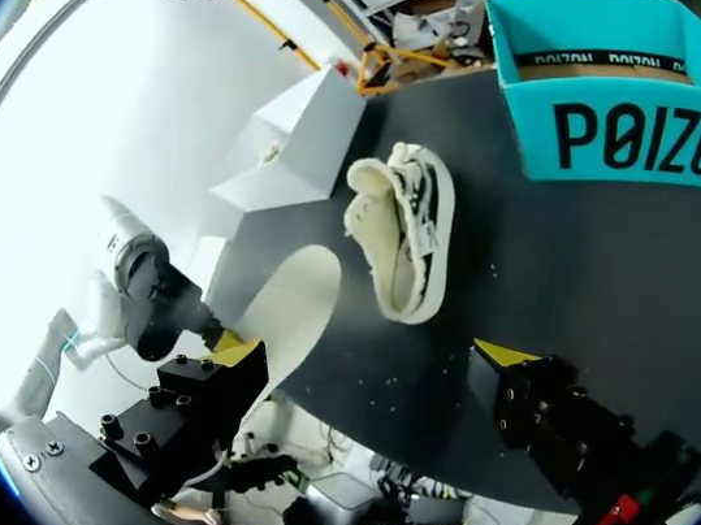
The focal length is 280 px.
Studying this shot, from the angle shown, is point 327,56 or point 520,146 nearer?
point 520,146

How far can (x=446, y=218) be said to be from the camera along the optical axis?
0.341 metres

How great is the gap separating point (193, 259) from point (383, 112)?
1339 millimetres

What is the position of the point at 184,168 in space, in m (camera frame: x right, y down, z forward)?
(-0.977, -0.528, 1.318)

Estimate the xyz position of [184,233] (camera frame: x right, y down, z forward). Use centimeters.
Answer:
(-96.2, -15.6, 137.1)

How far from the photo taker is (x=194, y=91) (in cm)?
124.6

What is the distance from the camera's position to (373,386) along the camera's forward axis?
13.24 inches

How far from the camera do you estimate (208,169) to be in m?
1.426

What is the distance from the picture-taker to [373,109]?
57.4 cm

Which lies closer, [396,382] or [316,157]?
[396,382]

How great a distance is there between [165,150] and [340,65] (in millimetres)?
1602

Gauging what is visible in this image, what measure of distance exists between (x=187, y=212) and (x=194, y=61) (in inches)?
38.98

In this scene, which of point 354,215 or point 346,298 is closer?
point 354,215

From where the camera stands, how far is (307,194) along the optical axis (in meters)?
0.551

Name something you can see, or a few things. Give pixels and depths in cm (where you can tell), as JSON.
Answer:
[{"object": "lid", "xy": [293, 137], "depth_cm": 46.3}, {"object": "shoe", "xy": [410, 234], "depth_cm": 28.5}, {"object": "insole", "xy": [284, 312], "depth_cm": 24.7}, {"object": "teal shoebox", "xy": [628, 112]}]

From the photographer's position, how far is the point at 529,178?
0.946ft

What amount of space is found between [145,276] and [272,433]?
160.2 cm

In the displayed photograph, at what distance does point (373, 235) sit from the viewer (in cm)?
34.2
